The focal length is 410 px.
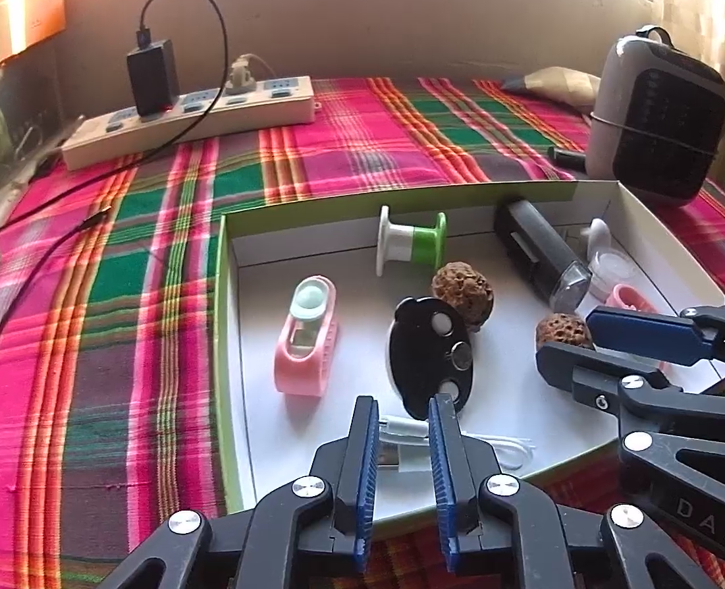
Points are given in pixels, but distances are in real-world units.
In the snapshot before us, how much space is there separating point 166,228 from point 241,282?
0.271ft

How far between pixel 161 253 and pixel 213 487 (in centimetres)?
14.3

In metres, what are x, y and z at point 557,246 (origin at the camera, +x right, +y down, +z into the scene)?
(0.095, -0.024, 0.182)

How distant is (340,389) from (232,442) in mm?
54

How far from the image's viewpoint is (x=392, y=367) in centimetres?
13.8

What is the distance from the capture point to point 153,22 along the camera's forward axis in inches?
15.22

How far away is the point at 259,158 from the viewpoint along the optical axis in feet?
0.95

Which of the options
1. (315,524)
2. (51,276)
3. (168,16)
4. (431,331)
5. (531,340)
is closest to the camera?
(315,524)

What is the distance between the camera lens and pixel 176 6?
0.38 metres

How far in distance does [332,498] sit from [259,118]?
33.2 cm

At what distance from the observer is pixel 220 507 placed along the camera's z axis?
12.6cm

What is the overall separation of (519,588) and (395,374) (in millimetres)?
91

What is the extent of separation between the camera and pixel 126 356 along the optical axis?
0.17 meters

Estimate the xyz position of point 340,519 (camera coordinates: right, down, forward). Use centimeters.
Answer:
(-0.5, 4.5, 7.3)

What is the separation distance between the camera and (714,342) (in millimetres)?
107

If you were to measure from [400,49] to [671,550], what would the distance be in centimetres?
58.1

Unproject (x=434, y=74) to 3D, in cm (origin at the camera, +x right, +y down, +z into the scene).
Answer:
(9.7, -31.6, 51.5)

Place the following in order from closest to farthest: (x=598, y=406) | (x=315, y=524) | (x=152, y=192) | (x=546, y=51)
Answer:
(x=315, y=524) < (x=598, y=406) < (x=152, y=192) < (x=546, y=51)

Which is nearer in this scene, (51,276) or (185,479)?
(185,479)

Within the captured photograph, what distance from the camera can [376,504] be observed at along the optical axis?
127 millimetres

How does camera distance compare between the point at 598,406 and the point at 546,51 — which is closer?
the point at 598,406

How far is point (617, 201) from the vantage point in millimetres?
223

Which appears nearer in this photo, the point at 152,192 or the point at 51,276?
the point at 51,276
